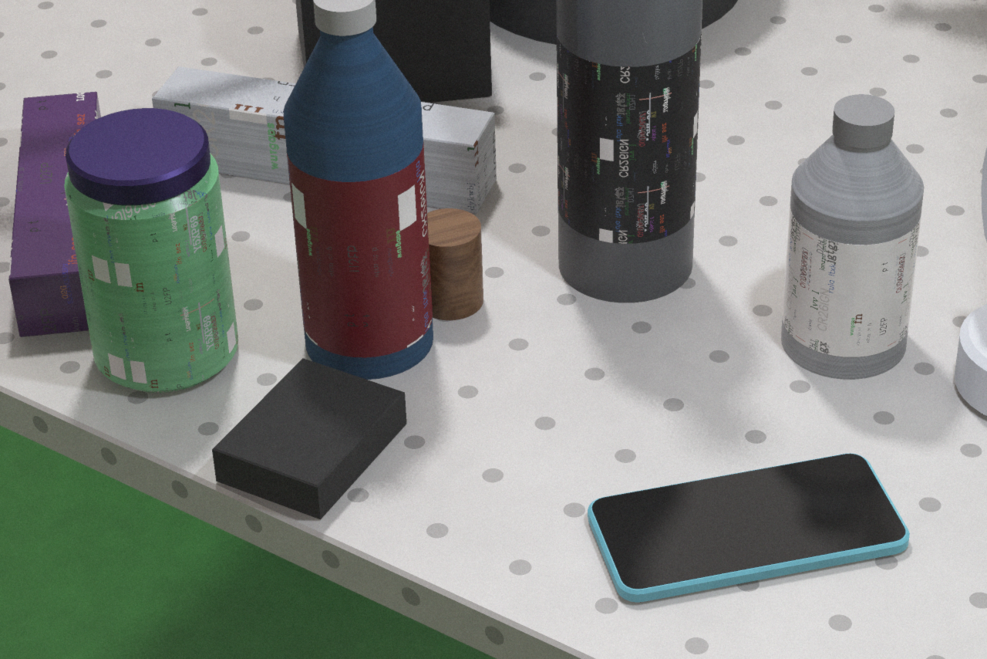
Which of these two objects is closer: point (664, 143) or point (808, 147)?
point (664, 143)

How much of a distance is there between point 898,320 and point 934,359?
3.9cm

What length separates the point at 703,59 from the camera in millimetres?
1422

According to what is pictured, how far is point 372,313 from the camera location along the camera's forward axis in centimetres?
113.9

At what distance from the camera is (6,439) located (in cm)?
247.1

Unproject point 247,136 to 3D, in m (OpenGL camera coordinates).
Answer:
(-0.146, 0.115, -1.303)

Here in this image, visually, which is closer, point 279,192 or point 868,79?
point 279,192

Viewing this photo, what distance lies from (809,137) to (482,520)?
395 millimetres

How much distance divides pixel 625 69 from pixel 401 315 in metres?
0.172

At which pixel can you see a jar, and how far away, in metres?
[151,249], 1.098 metres

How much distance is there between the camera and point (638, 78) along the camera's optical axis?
1.127 m

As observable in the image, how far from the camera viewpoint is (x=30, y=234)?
121.0cm

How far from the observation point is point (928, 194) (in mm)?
1291

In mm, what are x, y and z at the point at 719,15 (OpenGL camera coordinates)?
(150, 209, -1460)

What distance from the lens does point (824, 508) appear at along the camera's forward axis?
1.063 metres

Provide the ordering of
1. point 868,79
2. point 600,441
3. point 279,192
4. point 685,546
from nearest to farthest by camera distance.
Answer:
point 685,546 < point 600,441 < point 279,192 < point 868,79

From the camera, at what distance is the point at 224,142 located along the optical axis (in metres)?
1.311

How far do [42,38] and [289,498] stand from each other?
51.6cm
